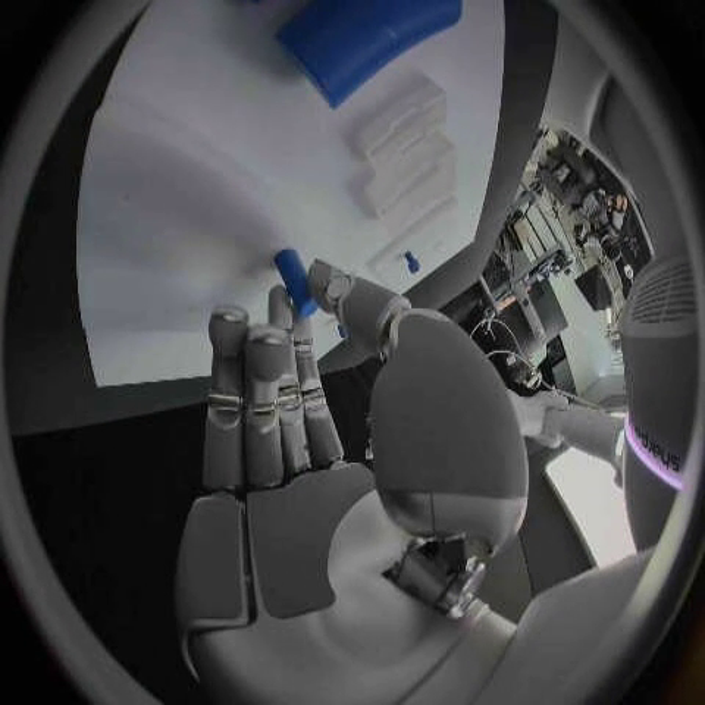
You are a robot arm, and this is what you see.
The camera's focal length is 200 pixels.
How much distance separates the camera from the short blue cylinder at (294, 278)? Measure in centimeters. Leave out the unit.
11.9
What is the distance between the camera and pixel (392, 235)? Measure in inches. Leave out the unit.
7.2
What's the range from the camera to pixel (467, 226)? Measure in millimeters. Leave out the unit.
231
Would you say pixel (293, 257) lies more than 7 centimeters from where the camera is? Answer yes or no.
Yes.
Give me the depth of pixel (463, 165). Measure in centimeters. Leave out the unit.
12.8
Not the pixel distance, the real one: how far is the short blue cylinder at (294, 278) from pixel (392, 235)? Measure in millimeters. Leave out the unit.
117
